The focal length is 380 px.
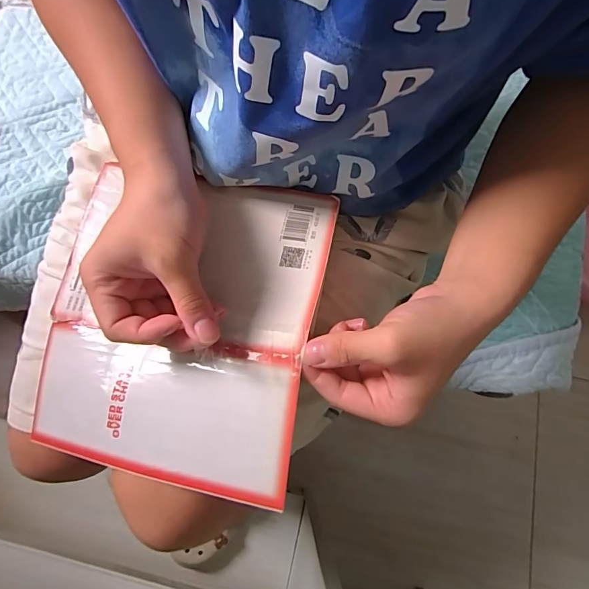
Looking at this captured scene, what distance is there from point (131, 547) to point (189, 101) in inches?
34.52

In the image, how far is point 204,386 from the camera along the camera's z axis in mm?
265

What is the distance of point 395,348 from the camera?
0.215 metres

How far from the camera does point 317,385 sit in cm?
25.1

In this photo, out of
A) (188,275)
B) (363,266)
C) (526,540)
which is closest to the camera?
(188,275)

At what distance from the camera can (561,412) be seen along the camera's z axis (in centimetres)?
87.1

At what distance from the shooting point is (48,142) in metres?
0.491

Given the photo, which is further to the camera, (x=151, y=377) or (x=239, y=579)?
(x=239, y=579)

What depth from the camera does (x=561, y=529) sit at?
805 mm

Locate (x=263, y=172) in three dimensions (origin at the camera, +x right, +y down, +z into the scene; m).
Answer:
(-0.024, -0.093, 0.290)

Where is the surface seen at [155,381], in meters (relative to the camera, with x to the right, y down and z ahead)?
(-0.100, 0.063, 0.272)

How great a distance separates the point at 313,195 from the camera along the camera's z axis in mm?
318

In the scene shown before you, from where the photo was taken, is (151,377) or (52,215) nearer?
(151,377)

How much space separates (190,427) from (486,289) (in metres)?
0.213

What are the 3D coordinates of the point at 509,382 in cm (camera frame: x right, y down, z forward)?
(24.2, 9.9, 42.8)

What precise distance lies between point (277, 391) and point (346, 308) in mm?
103

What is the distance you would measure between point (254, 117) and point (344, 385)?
18.1 centimetres

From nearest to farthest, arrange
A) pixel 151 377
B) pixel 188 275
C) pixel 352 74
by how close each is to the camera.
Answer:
pixel 352 74 → pixel 188 275 → pixel 151 377

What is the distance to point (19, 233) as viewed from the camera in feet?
1.492

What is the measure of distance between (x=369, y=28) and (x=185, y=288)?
0.560 ft

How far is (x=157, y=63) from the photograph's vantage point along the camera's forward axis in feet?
0.873

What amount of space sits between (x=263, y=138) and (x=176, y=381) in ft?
0.579
